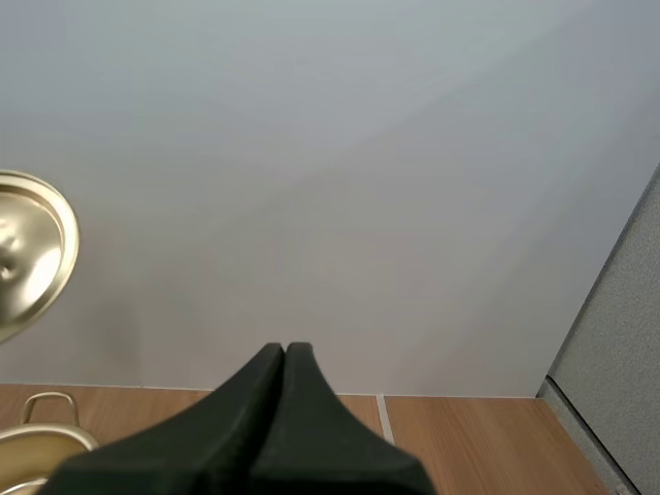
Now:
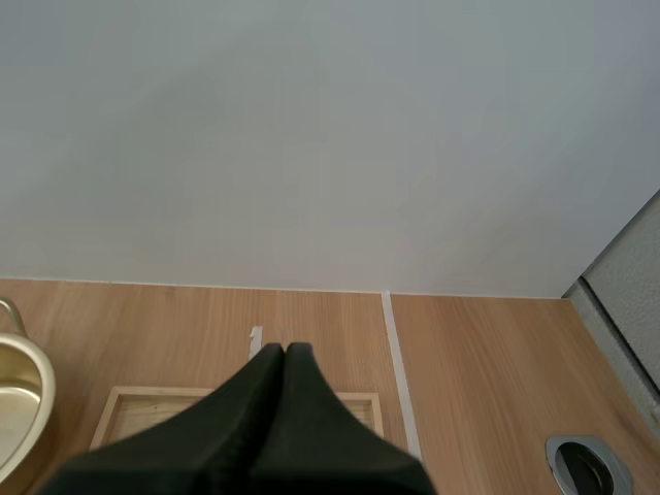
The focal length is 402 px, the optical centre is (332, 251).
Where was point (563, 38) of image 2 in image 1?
[484, 198]
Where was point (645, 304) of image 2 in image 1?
[598, 395]
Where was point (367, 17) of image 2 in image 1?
[354, 188]
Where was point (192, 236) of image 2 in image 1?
[218, 344]
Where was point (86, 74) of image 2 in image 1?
[163, 224]
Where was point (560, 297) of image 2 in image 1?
[534, 396]
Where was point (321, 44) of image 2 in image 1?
[324, 204]
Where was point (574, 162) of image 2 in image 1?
[515, 278]
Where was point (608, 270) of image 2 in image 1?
[567, 368]
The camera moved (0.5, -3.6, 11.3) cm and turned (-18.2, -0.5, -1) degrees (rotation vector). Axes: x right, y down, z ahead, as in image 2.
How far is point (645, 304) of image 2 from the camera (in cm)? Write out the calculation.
Match in image 1: (598, 395)
Lens distortion: small
Without the rotation = (598, 395) rotated by (18.2, 0.5, 1) degrees = (586, 266)
Parallax in x = 586 − 645 = -59 px
Pixels from centre = 586 − 332 = 254 px
Depth = (focal length × move right − pixels from centre × move ahead) ÷ parallax = (402 × 0.5 − 254 × 11.3) ÷ (-59) = (201 − 2870.2) ÷ (-59) = -2669.2 ÷ (-59) = 45.2 cm
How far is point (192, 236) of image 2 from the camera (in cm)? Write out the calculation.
Match in image 1: (218, 344)
Lens distortion: small
Without the rotation = (218, 344) rotated by (18.2, 0.5, 1) degrees = (224, 213)
Parallax in x = 224 − 192 = 32 px
Pixels from centre = 224 − 332 = -108 px
Depth = (focal length × move right − pixels from centre × move ahead) ÷ parallax = (402 × 0.5 − (-108) × 11.3) ÷ 32 = (201 − (-1220.4)) ÷ 32 = 1421.4 ÷ 32 = 44.4 cm
